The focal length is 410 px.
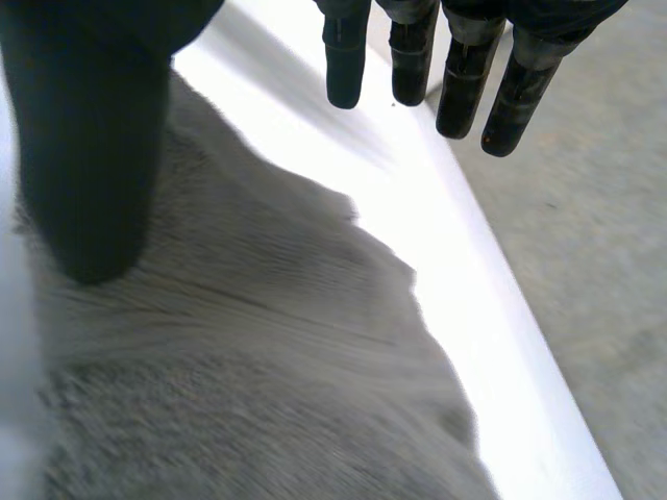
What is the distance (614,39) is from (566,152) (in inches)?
6.46

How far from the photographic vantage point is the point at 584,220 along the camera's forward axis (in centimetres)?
56.8

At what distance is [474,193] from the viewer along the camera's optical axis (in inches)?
26.02

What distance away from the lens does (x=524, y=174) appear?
2.028 feet

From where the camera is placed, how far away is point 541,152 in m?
0.61

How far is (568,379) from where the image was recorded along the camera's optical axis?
56.4 cm

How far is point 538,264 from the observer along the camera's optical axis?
59.7 cm

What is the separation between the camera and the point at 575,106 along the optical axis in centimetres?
58.6

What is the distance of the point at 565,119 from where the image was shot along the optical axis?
1.944ft

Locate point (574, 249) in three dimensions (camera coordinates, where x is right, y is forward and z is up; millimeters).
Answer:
(343, 571, -4)

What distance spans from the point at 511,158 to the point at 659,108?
18.6 cm

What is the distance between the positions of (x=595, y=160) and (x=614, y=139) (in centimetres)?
3.5

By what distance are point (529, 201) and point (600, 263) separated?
127 mm

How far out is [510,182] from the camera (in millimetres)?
630

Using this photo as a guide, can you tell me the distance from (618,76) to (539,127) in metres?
0.11

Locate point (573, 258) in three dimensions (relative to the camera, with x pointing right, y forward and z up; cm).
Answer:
(34.2, 57.1, -1.7)

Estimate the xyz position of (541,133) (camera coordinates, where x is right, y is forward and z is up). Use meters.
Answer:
(0.316, 0.610, 0.169)
